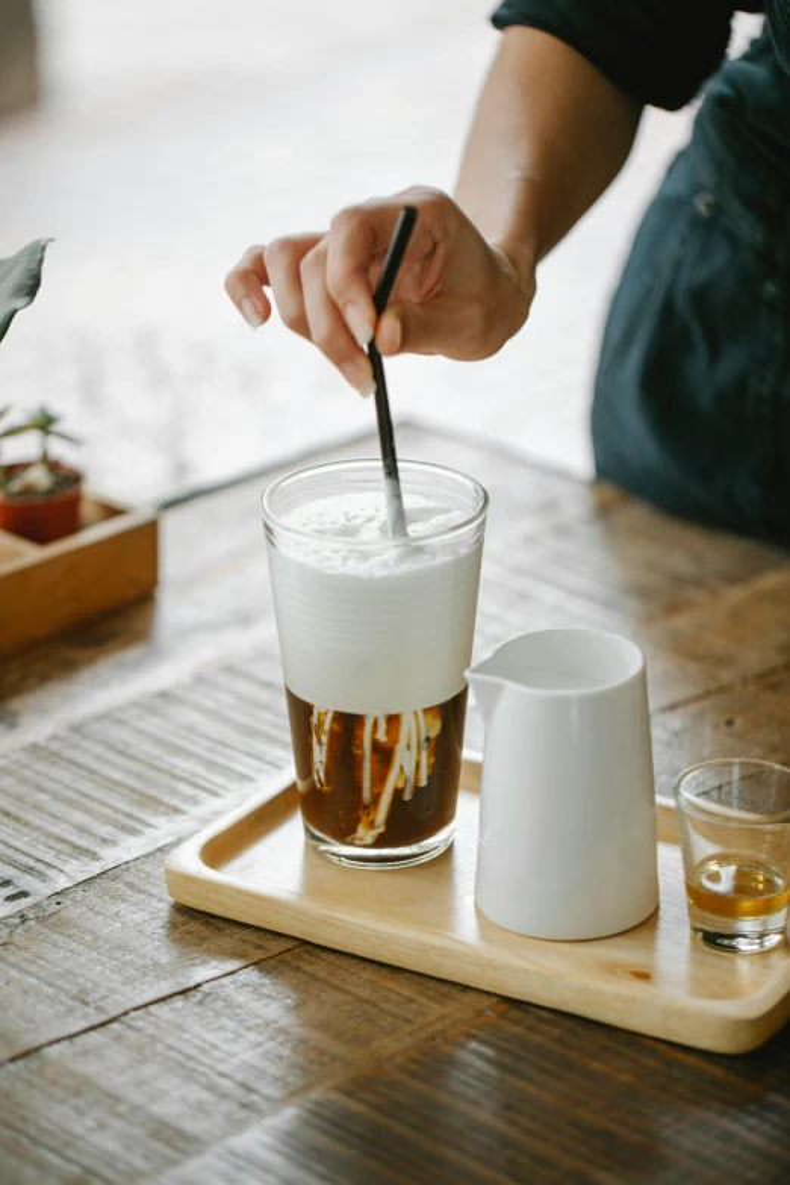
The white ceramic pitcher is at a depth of 806mm.
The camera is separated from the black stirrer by 849mm.
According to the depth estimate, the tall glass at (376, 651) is 832mm from the camera.
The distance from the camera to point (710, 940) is 828mm.
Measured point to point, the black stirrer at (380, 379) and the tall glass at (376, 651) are 99mm apart.
